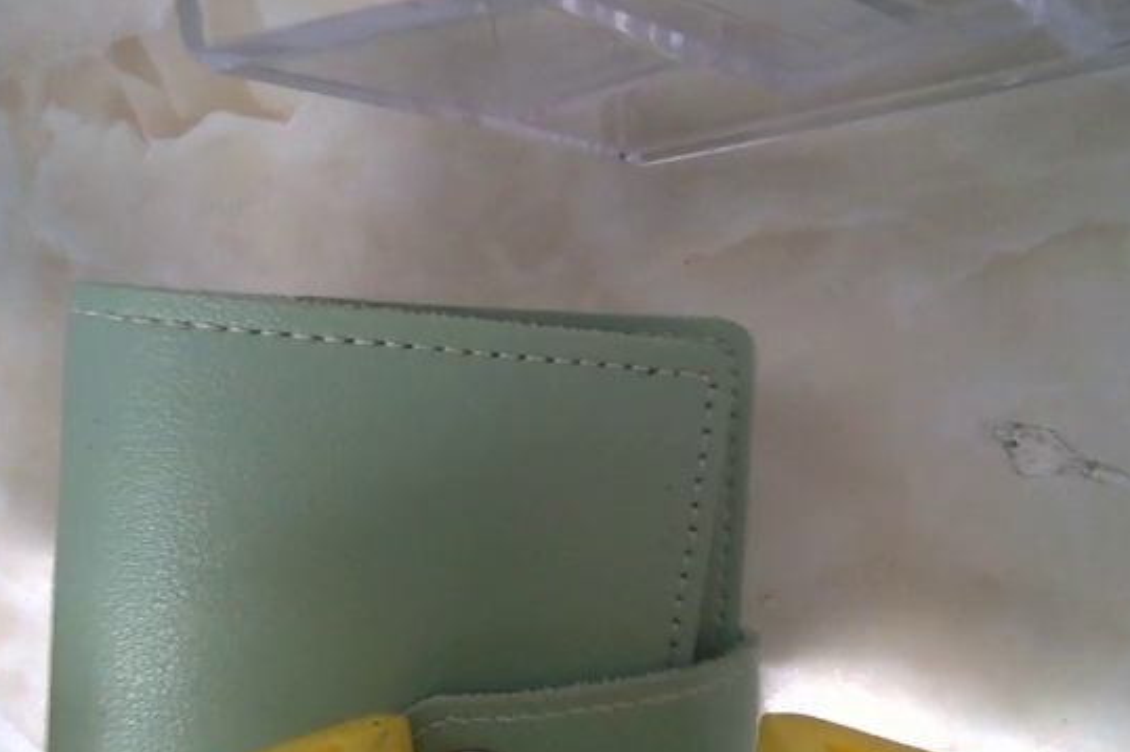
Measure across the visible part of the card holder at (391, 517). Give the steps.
Real size: about 8.3 cm
Edge pixels: (54, 599), (752, 638)
Apparent size = sqrt((752 - 54)^2 + (638 - 599)^2) = 699 px
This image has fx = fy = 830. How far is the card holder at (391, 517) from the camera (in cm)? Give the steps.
Depth = focal length * real size / apparent size = 830 * 8.3 / 699 = 9.9 cm
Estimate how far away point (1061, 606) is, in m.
0.113
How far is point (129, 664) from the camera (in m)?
0.090
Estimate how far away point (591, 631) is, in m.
0.099
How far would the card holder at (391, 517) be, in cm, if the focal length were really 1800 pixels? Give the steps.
Depth = focal length * real size / apparent size = 1800 * 8.3 / 699 = 21.4 cm
